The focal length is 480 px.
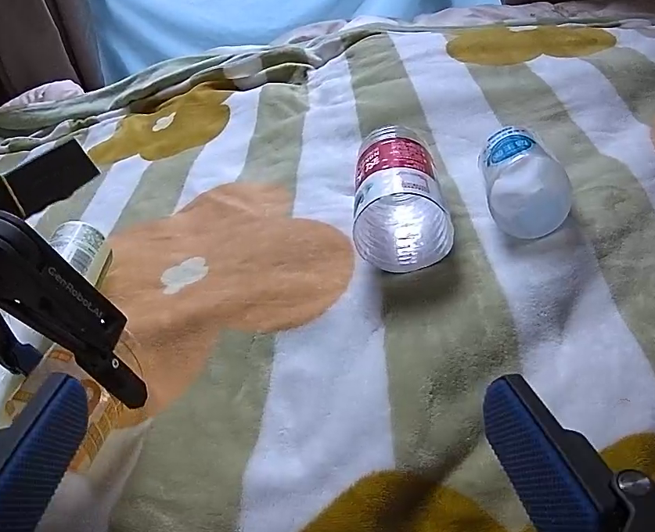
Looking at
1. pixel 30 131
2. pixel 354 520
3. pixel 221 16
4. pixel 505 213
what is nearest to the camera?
pixel 354 520

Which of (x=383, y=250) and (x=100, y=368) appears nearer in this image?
(x=100, y=368)

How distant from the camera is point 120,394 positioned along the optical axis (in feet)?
0.675

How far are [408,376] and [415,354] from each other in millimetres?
17

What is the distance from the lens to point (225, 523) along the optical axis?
194 millimetres

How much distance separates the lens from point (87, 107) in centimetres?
81.6

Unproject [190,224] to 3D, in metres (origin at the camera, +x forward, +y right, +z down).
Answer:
(0.451, -0.132, -0.039)

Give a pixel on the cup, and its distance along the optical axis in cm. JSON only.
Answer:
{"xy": [106, 407], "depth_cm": 23.2}

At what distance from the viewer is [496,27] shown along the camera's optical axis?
61.0 centimetres

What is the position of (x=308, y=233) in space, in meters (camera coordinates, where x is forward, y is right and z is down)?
(0.381, -0.015, -0.026)

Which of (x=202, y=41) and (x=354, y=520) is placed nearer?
(x=354, y=520)

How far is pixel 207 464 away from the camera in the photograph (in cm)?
22.4

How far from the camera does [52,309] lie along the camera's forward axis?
0.567ft

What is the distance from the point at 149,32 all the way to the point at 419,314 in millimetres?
1227

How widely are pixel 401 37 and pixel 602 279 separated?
21.74 inches

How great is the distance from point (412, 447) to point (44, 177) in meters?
0.216

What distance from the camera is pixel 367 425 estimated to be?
0.220 m

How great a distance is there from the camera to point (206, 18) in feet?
3.703
